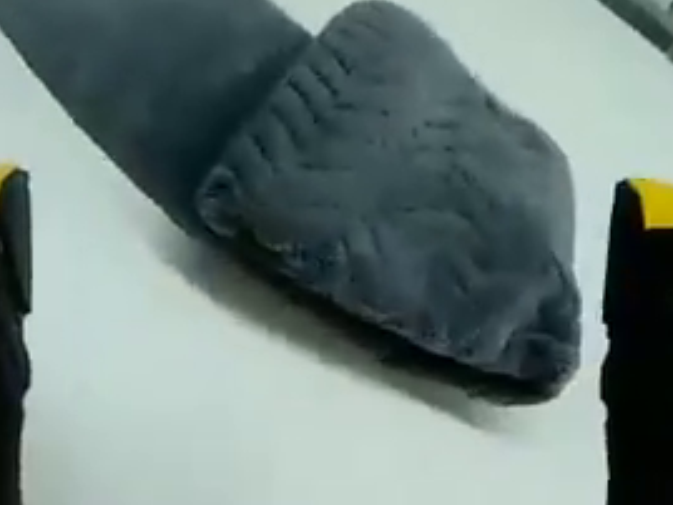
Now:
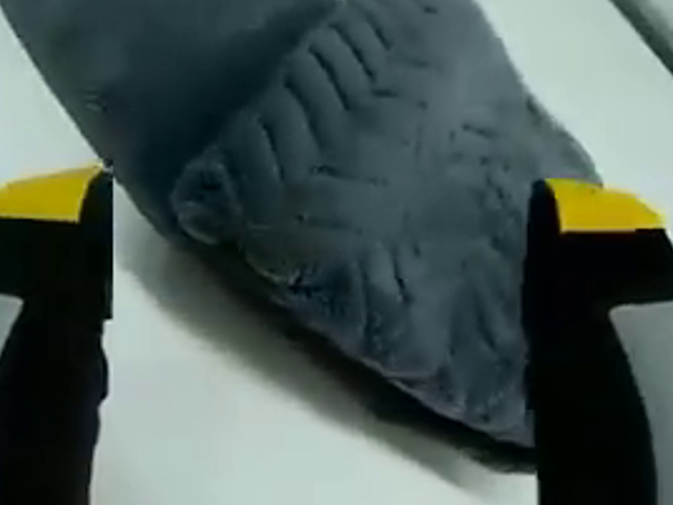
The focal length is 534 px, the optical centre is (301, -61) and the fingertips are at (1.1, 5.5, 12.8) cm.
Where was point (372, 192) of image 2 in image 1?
[347, 180]
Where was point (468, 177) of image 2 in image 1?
[434, 163]
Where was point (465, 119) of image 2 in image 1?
[427, 118]
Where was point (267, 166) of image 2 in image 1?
[262, 168]
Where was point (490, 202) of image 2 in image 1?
[457, 182]
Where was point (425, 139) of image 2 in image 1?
[390, 137]
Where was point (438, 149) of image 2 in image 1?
[403, 144]
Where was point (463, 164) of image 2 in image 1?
[428, 153]
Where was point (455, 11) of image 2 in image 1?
[410, 35]
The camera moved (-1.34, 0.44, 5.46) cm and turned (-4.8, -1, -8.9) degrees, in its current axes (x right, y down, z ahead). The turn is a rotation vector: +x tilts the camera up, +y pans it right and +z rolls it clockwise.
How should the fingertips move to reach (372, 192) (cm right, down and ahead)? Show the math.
Same point in image 1: (347, 180)
Lens distortion: significant, but it mostly cancels in the depth
Corrected for the turn = (347, 180) rotated by (4.8, 1, 8.9) degrees = (321, 133)
Shift in y = 133 - 192 = -59 px
Pixels from centre = 133 - (-61) = 194 px
Depth = (focal length * move down - pixels from centre * move ahead) / shift = (534 * 0.44 - 194 * 5.46) / (-59) = (234.96 - 1059.24) / (-59) = -824.28 / (-59) = 14.0 cm
Right of the camera ~ 2.0 cm
Down from the camera ~ 7.2 cm
Offset = (right, down, depth) - fingertips = (2.0, 7.2, 14.0) - (1.1, 5.5, 12.8) = (0.9, 1.7, 1.2) cm
Is that point where the fingertips would close? maybe
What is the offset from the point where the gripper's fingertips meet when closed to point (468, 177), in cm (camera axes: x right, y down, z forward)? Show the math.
Same point in image 1: (434, 163)
Lens distortion: too large to triangulate
Depth by eye ~ 17.6 cm
Right of the camera ~ 6.1 cm
Down from the camera ~ 8.8 cm
Offset = (right, down, depth) - fingertips = (6.1, 8.8, 17.6) - (1.1, 5.5, 12.8) = (5.0, 3.3, 4.8) cm
Is that point where the fingertips would close? no
